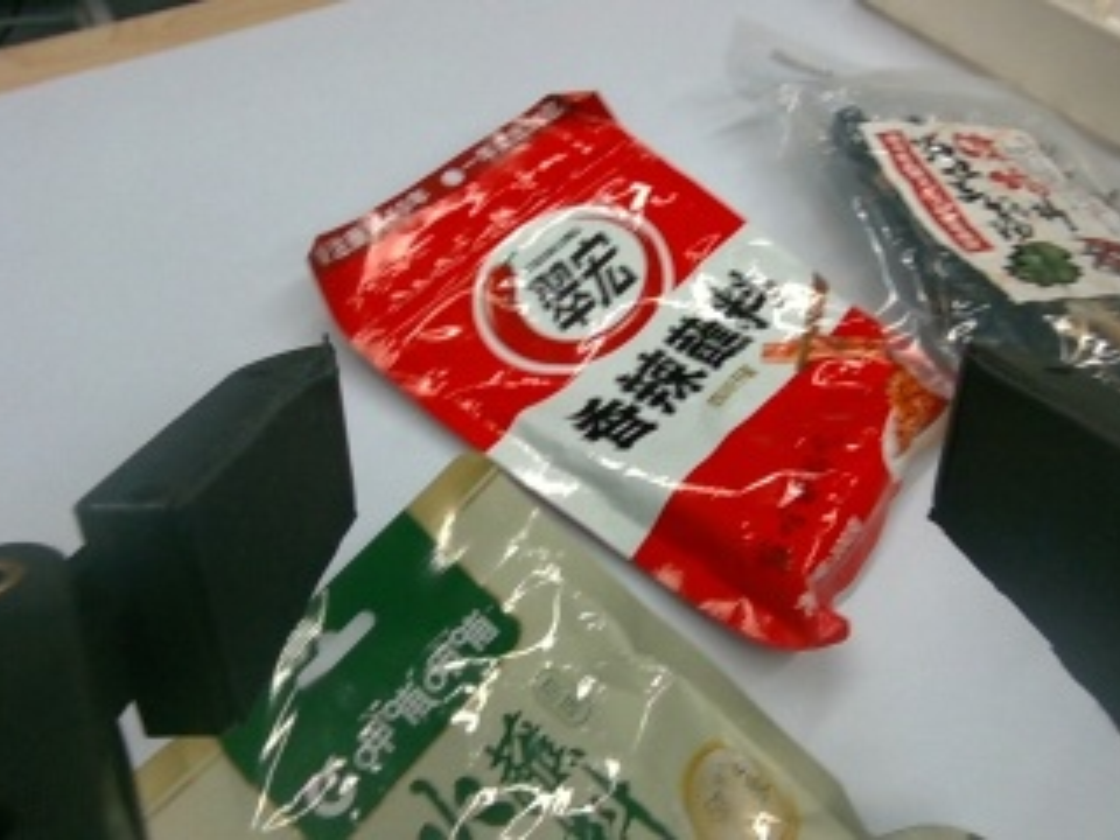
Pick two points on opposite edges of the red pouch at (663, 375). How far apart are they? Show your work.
Actual size ≈ 21.2 cm
Edge pixels: (421, 179), (873, 545)
Size in the image = √((873 − 421)² + (545 − 179)²) = 582 px
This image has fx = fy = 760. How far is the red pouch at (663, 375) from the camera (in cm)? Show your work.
Distance = focal length × actual size / size in the image = 760 × 21.2 / 582 = 27.7 cm
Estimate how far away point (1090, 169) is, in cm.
37.6
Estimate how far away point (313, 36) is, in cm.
39.7
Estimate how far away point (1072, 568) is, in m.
0.08
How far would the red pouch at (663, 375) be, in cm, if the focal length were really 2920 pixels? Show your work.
Distance = focal length × actual size / size in the image = 2920 × 21.2 / 582 = 106.4 cm
